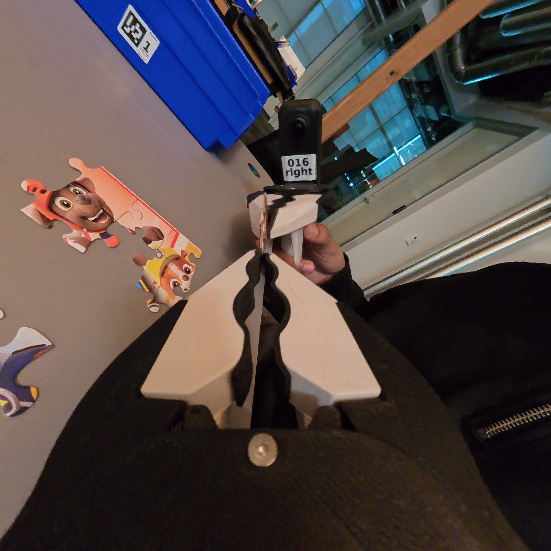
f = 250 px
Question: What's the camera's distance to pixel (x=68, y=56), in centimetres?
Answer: Somewhere near 21.7 cm.

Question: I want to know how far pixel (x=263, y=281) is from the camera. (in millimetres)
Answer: Pixel (x=263, y=281) sits about 303 mm away.

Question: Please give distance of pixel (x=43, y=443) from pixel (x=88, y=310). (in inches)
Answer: Around 2.3 in, point to point.

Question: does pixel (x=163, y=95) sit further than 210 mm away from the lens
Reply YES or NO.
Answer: YES

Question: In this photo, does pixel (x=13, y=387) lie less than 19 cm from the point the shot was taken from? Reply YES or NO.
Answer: YES

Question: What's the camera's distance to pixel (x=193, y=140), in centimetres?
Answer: Somewhere near 34.5 cm.

